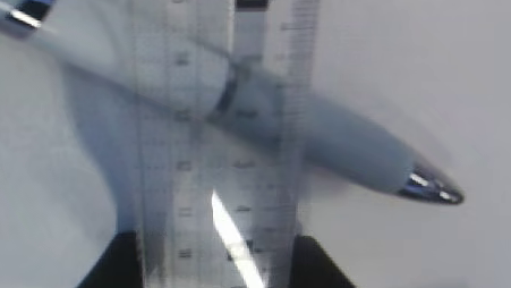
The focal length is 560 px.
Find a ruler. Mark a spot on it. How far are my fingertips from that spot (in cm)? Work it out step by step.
Where the fingertips would meet: at (215, 277), depth ≈ 12.0 cm
Ruler: at (215, 194), depth ≈ 10.0 cm
Ahead = object depth - fingertip depth = 10.0 - 12.0 = -2.0 cm
Right of the fingertips ≈ 0.0 cm
Down from the fingertips ≈ -2.0 cm
Total distance = √(ahead² + right² + down²) = √((-2.0)² + 0.0² + (-2.0)²) = 2.8 cm
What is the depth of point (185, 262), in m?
0.109
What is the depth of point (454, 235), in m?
0.119
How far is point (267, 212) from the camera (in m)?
0.103
